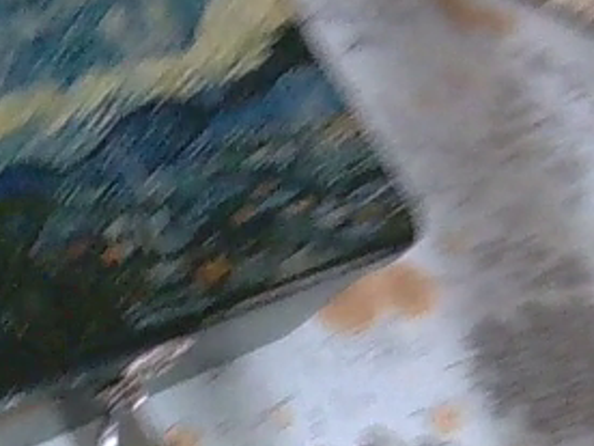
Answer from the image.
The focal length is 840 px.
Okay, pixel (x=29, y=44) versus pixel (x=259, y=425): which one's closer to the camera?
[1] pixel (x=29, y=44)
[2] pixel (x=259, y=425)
[1]
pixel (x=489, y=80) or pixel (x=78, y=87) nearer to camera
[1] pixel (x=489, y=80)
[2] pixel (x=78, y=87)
[2]
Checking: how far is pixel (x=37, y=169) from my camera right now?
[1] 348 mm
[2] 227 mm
[2]
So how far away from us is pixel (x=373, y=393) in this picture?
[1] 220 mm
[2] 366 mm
[2]
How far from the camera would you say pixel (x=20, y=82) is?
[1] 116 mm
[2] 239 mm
[2]
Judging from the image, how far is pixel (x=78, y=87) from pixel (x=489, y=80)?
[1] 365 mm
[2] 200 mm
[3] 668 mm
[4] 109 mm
[1]
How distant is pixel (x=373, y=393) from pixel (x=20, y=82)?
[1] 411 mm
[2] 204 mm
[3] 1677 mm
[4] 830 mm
[2]
